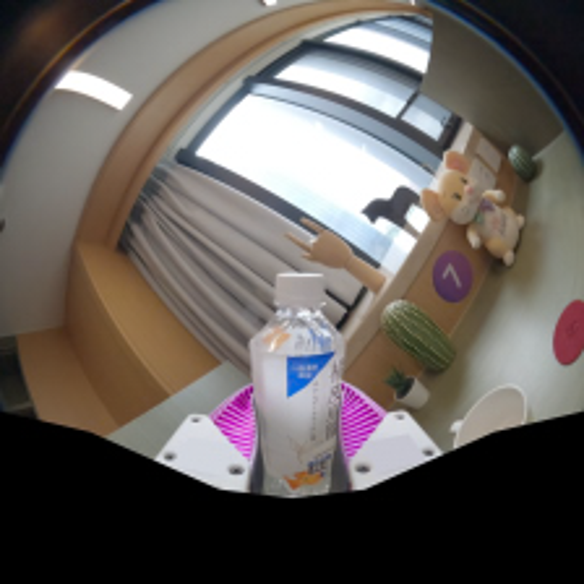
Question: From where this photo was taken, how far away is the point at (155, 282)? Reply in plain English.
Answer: I'd say 107.8 cm.

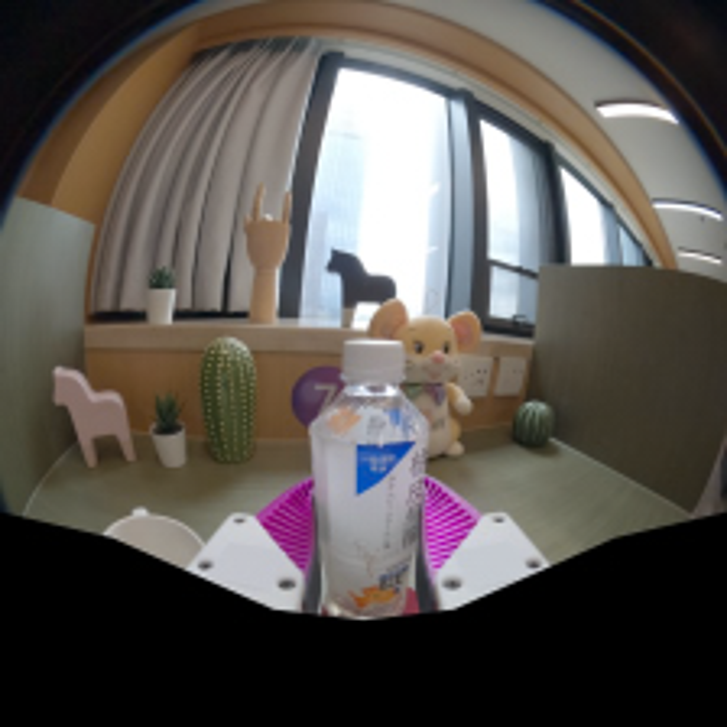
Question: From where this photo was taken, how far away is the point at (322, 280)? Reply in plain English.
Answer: I'd say 100.9 cm.

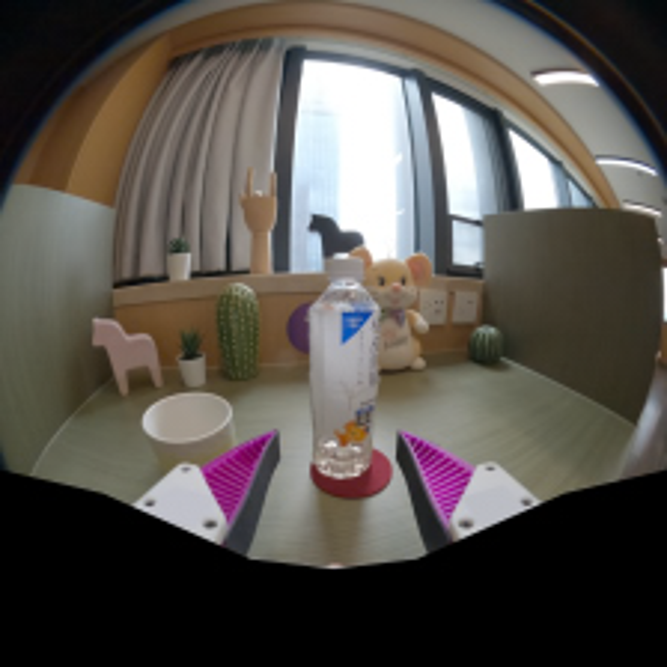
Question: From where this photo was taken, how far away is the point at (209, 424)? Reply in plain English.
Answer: I'd say 24.6 cm.

